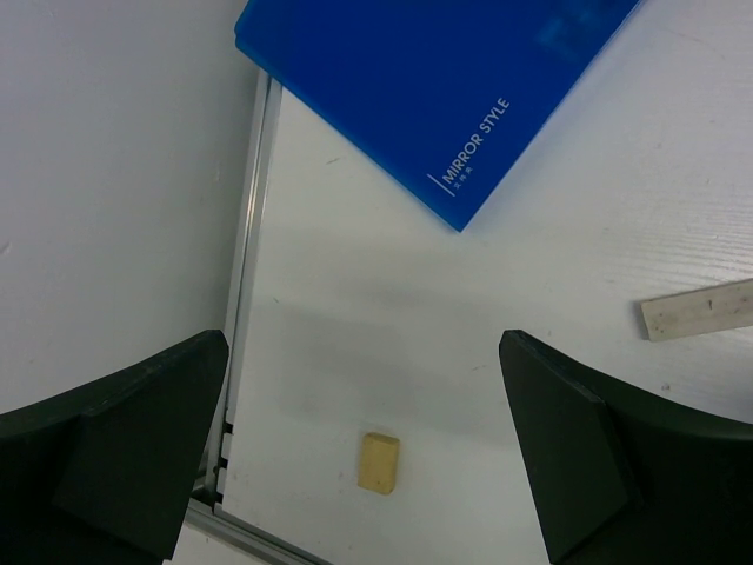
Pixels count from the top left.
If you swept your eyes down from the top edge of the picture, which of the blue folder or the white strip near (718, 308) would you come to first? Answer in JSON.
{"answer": "the blue folder"}
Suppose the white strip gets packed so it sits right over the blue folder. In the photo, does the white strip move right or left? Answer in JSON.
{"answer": "left"}
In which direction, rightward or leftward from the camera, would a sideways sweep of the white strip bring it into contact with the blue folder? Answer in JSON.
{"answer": "leftward"}
